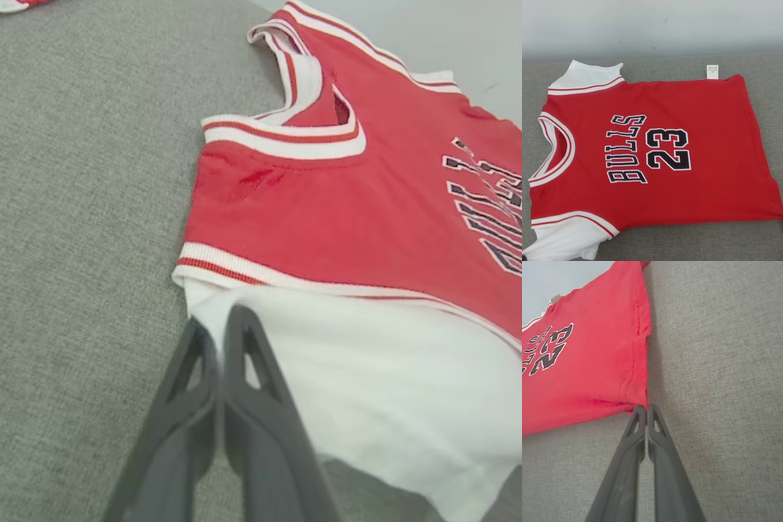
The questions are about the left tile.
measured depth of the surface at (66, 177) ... 19.6 cm
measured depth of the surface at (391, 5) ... 60.1 cm
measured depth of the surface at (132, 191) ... 20.7 cm
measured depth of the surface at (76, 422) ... 14.2 cm
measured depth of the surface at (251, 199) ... 22.6 cm
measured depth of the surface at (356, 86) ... 35.8 cm
